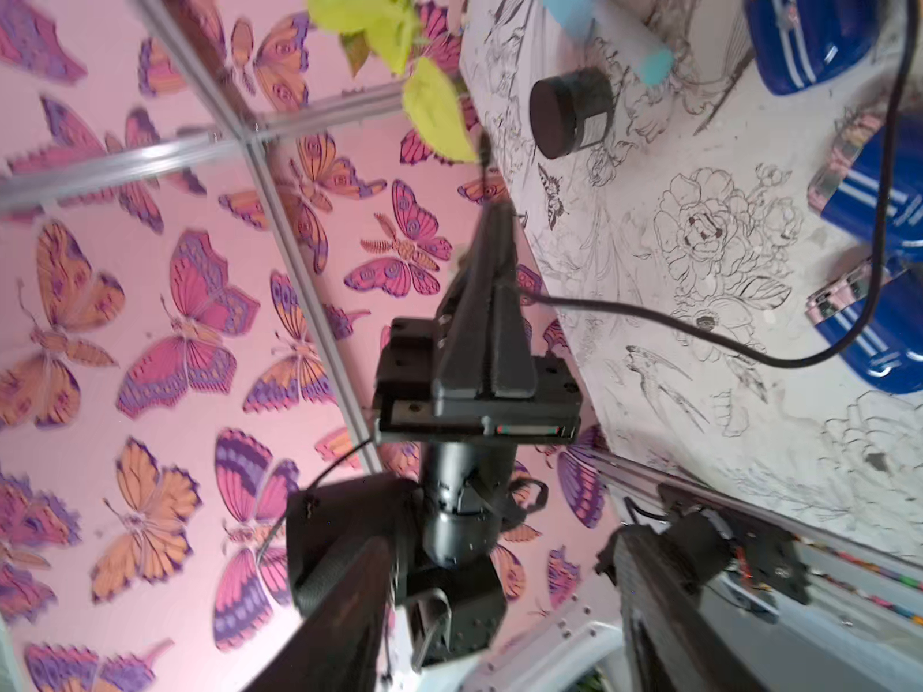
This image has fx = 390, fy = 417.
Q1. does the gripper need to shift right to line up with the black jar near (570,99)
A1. Yes.

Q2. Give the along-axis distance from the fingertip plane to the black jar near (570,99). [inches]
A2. 14.3 in.

